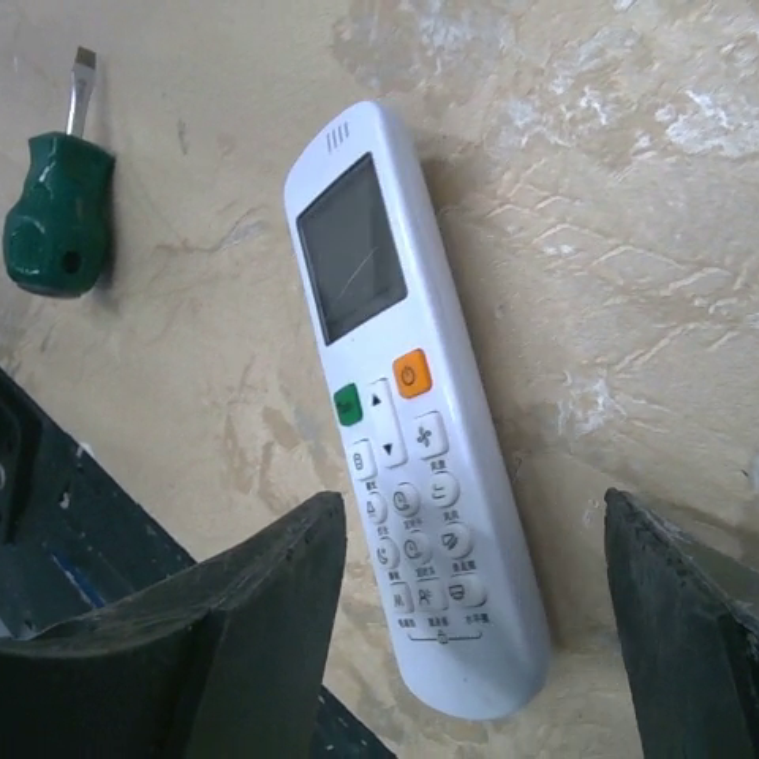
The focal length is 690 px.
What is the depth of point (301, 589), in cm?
11.3
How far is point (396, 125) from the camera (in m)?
0.160
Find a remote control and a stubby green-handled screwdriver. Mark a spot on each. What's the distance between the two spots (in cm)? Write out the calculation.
Remote control: at (456, 581), depth ≈ 15.1 cm
Stubby green-handled screwdriver: at (56, 228), depth ≈ 25.0 cm
Difference in the image plane ≈ 18.1 cm
Depth difference = 25.0 − 15.1 = 9.9 cm
Total distance = √(difference in the image plane² + depth difference²) = √(18.1² + 9.9²) = 20.6 cm
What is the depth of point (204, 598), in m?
0.084
